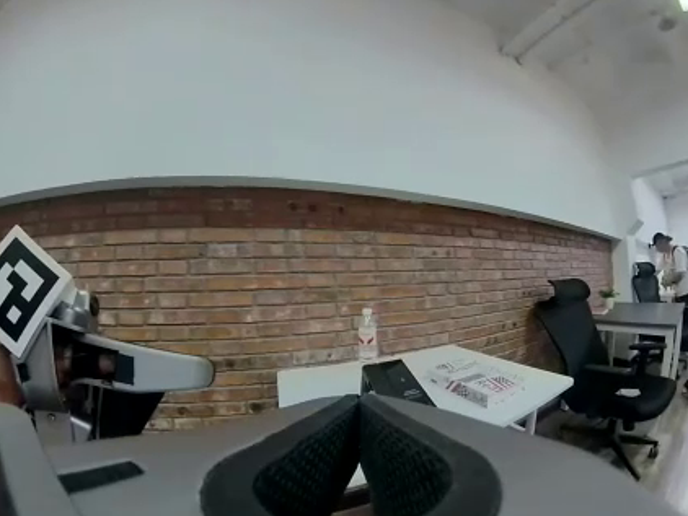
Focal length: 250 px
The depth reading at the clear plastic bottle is 84.2 cm.
